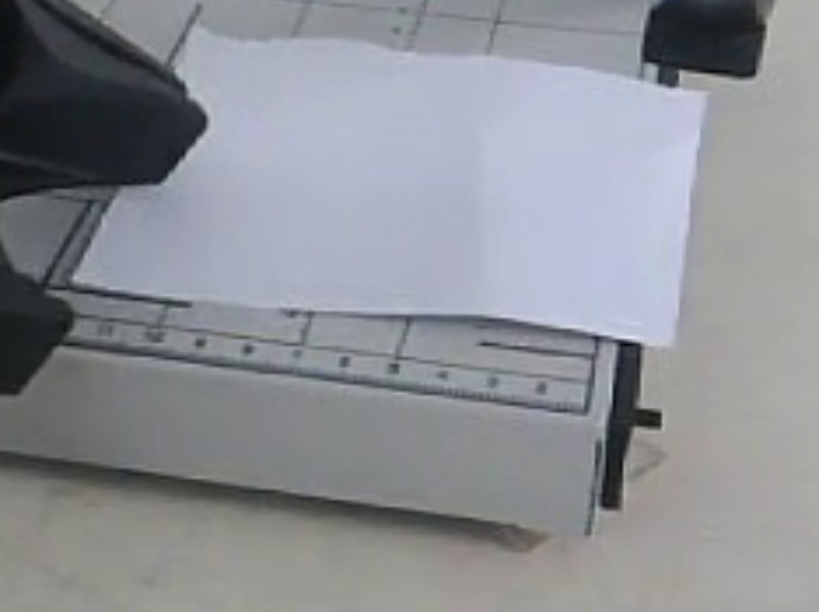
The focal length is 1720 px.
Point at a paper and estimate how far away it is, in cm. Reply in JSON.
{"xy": [369, 180], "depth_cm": 39.7}
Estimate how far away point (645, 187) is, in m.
0.397
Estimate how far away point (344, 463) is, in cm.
35.7
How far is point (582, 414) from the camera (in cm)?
34.0
